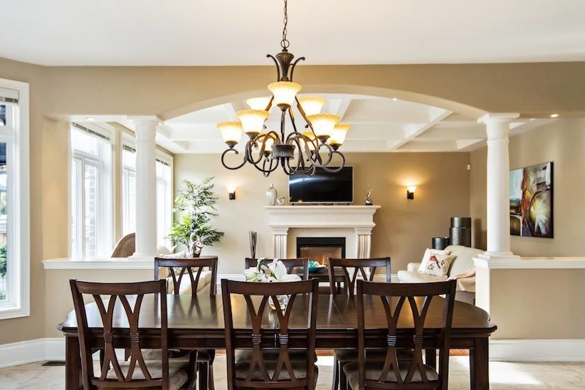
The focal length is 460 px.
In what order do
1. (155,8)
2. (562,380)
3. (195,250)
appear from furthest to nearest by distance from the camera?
(195,250), (562,380), (155,8)

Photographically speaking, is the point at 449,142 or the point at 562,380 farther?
the point at 449,142

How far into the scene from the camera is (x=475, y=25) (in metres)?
3.24

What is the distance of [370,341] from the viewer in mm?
2190

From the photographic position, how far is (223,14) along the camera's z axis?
3.00 meters

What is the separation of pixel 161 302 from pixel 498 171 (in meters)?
3.26

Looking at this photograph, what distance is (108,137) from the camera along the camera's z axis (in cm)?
564

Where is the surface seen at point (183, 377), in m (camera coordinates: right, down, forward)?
(-0.56, 0.95, 2.32)

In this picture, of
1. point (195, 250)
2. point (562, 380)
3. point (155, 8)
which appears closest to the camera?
point (155, 8)

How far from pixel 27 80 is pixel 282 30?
230cm

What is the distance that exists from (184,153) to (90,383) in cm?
673

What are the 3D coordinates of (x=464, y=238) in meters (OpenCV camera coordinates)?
(2.79, 0.72, 7.52)

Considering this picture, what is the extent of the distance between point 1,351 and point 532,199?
6.18 metres

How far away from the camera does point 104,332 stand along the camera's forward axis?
209 centimetres

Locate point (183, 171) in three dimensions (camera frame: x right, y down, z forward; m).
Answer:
(-2.07, -0.45, 8.59)

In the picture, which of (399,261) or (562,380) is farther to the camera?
(399,261)

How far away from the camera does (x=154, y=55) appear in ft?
12.3

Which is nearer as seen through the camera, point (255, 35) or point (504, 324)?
point (255, 35)

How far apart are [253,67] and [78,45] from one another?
1.40m

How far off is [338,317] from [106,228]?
161 inches

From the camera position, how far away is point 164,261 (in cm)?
315

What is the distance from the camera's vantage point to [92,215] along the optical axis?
5364 millimetres

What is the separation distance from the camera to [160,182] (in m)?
8.00
